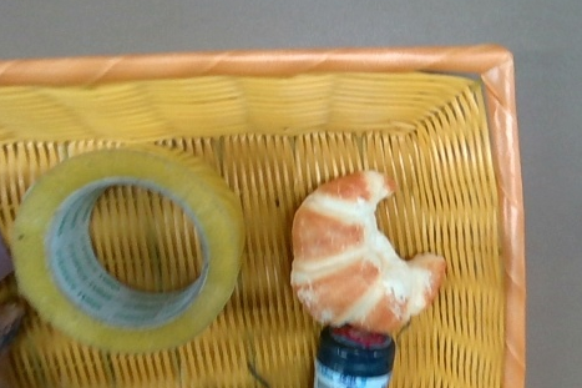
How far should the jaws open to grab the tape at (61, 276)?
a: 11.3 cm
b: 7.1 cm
a
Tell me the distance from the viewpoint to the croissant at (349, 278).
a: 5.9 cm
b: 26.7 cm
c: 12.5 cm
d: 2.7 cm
b
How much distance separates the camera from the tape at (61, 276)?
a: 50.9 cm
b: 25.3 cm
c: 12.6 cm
b
